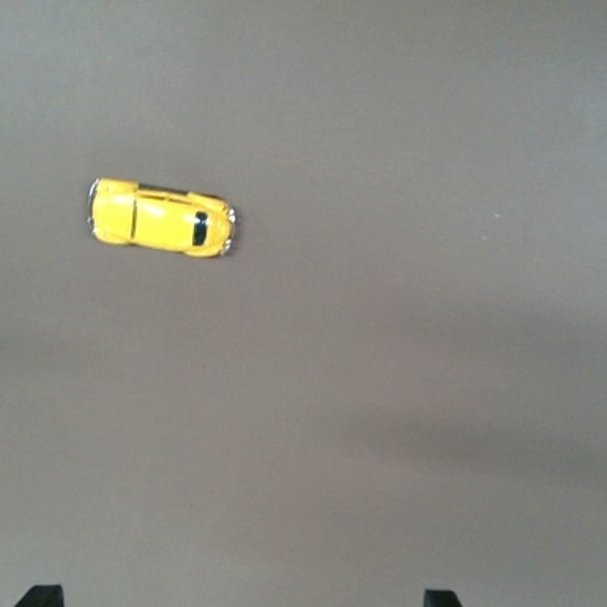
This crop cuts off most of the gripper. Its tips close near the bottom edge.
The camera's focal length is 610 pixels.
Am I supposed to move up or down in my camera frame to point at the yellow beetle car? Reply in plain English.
It's up.
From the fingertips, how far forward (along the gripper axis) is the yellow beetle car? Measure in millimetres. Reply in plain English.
305 millimeters from the fingertips.
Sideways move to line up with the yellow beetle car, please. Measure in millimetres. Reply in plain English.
It's 76 millimeters left.
